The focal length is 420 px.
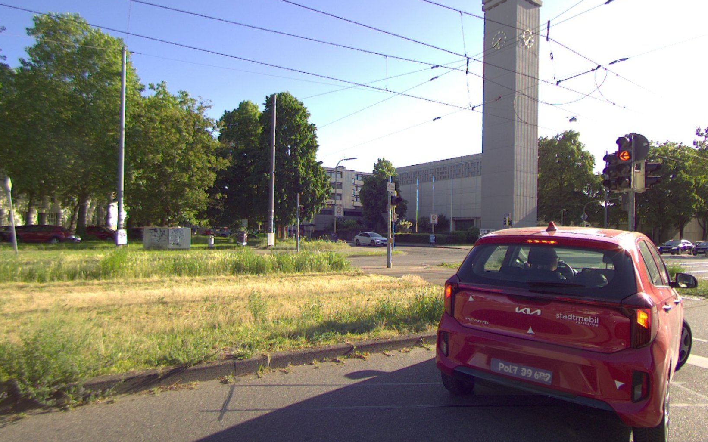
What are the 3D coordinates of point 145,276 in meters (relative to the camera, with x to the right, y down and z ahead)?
(-5.11, 1.30, 10.35)

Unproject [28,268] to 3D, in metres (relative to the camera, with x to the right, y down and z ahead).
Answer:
(-7.48, 1.05, 9.65)

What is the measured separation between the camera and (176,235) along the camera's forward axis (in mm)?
22920

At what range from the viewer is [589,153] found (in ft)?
217

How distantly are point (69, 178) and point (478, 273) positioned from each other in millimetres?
47433

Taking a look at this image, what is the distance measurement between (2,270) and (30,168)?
2824 cm

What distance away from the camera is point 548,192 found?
6527 centimetres

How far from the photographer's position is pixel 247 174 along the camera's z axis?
44.4m

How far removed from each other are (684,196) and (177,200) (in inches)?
2424

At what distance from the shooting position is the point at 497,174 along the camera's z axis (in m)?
55.1

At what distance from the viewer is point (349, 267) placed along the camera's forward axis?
44.0 ft

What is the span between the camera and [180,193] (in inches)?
1161

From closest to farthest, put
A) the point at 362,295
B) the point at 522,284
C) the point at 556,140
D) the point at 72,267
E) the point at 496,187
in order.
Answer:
the point at 522,284
the point at 362,295
the point at 72,267
the point at 496,187
the point at 556,140

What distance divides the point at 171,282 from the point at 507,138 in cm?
5181

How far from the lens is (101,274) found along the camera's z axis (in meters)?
10.2

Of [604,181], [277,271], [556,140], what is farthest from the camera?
[556,140]

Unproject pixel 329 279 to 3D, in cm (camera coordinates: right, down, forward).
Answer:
(-59, 135, 1018)

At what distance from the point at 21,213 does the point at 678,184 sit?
3549 inches

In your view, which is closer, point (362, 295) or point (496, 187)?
point (362, 295)

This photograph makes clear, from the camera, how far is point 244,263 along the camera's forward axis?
40.3 feet

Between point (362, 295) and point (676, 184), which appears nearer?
point (362, 295)

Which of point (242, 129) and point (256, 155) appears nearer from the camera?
point (256, 155)

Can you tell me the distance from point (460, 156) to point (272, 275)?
236 feet
